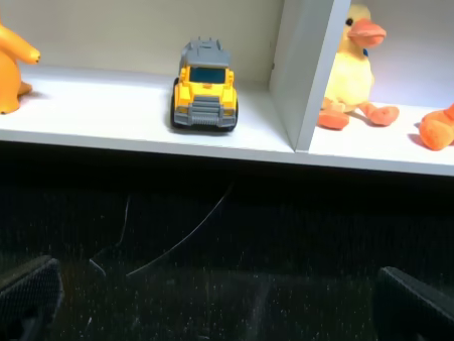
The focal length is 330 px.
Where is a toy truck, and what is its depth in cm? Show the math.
Position in the image: (204, 94)
Opposite edges: (203, 126), (209, 39)
Span in pixels = √((209 − 203)² + (126 − 39)²) = 87 px
Real span ≈ 8.1 cm
Distance from the camera = focal length × real span / span in pixels = 330 × 8.1 / 87 = 30.7 cm
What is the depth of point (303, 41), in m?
0.301
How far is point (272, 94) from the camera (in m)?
0.403
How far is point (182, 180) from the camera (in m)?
0.411
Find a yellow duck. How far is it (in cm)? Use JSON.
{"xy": [350, 82], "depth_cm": 34.2}
